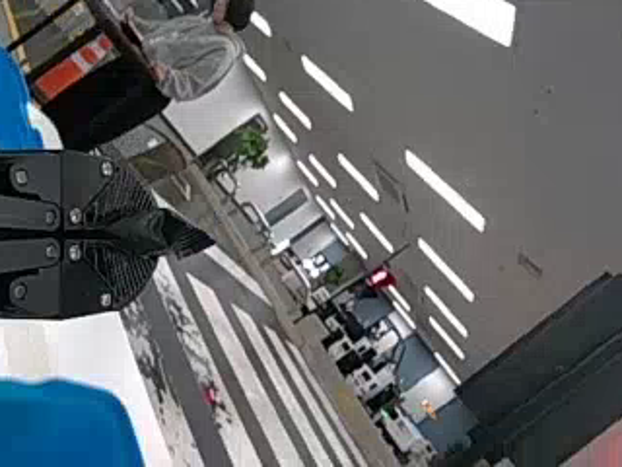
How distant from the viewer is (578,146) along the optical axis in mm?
2634

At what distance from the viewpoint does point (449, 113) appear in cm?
364.3

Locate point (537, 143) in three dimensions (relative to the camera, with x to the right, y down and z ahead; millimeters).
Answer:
(1538, -617, 2934)

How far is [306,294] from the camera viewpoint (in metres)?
7.232

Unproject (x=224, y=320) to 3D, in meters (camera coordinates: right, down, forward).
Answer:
(-0.842, 0.839, 4.061)

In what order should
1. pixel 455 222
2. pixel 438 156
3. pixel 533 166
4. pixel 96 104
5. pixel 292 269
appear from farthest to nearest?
pixel 292 269, pixel 455 222, pixel 438 156, pixel 533 166, pixel 96 104

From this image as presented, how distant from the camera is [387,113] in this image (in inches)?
183.43

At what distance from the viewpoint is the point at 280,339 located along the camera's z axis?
590.5cm

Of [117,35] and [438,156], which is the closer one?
[117,35]

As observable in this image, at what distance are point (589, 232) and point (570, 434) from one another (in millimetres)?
2138

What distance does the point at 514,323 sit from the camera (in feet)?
17.797

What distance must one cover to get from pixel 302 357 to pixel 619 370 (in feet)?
18.164

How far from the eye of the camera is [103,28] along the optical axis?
1722 mm

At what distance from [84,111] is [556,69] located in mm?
2538

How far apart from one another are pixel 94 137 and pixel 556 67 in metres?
2.533

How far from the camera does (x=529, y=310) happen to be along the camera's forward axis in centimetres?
476.1

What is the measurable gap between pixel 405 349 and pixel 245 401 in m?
5.432

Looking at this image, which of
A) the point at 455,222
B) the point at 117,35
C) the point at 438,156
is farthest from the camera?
the point at 455,222

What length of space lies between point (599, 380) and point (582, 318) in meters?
0.205

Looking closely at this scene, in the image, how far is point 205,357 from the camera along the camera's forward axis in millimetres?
3021

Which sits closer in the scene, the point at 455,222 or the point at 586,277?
the point at 586,277

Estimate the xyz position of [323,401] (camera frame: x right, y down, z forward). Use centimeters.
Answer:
(16.9, 234.4, 589.2)

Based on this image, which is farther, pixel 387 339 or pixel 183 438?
pixel 387 339
